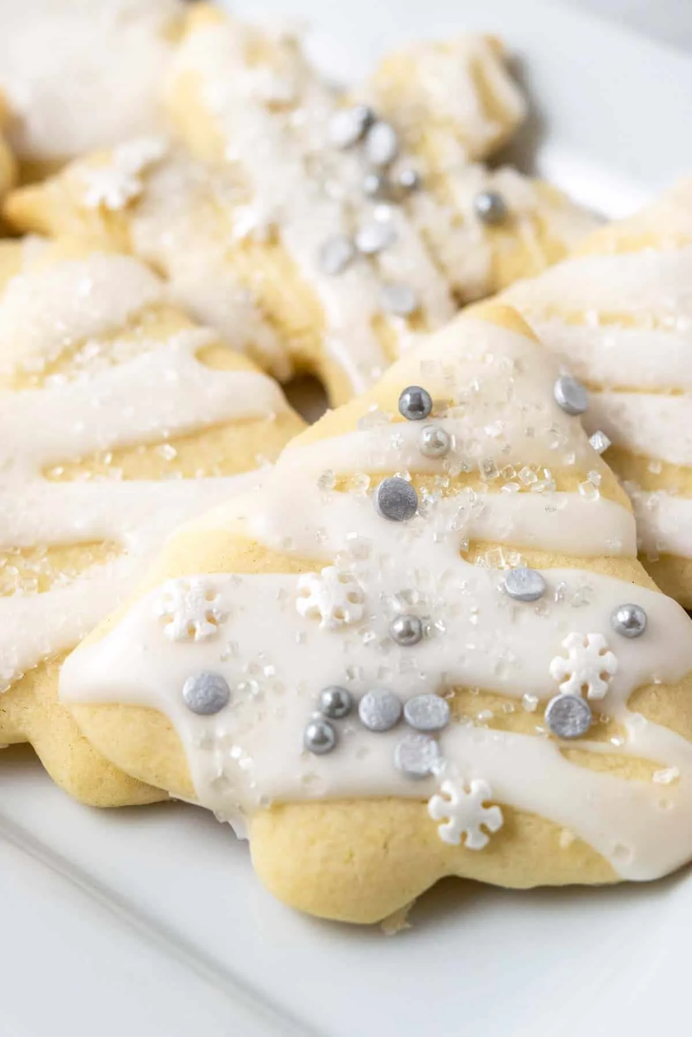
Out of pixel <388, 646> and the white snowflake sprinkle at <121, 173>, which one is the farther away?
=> The white snowflake sprinkle at <121, 173>
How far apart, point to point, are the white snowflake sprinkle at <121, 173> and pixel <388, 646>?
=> 6.9 centimeters
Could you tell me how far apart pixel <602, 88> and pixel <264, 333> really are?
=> 5.2 centimeters
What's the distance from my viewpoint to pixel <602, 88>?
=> 19.6 centimeters
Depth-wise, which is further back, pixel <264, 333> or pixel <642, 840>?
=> Pixel <264, 333>
